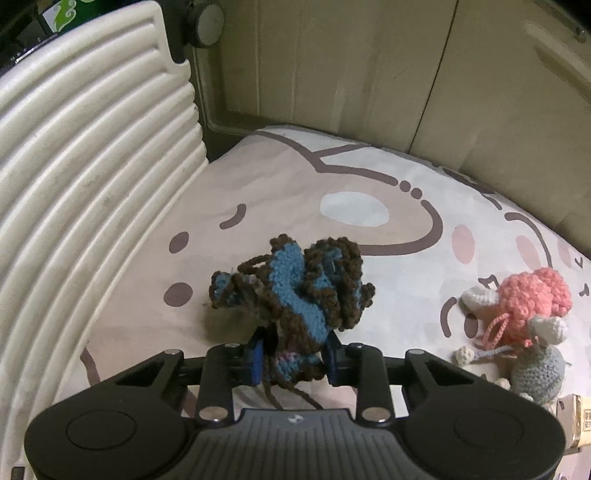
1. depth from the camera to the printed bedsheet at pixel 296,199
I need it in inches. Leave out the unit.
10.0
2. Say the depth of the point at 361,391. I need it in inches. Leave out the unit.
2.8
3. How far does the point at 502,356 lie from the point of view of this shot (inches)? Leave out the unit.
6.9
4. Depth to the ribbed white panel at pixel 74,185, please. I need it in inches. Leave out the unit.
5.4
